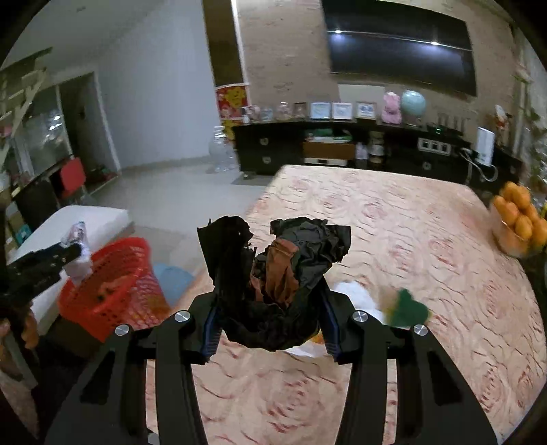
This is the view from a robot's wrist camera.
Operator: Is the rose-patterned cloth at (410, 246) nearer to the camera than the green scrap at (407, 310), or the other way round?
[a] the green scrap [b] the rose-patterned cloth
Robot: [a] the green scrap
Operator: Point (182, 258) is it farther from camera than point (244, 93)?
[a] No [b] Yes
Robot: [a] No
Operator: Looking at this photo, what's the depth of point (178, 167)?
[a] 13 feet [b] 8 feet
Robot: [b] 8 feet
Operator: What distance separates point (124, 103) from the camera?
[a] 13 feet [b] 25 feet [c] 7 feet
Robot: [c] 7 feet
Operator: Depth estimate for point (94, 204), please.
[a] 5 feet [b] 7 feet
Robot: [b] 7 feet
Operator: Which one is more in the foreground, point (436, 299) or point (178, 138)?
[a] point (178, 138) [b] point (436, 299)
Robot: [b] point (436, 299)
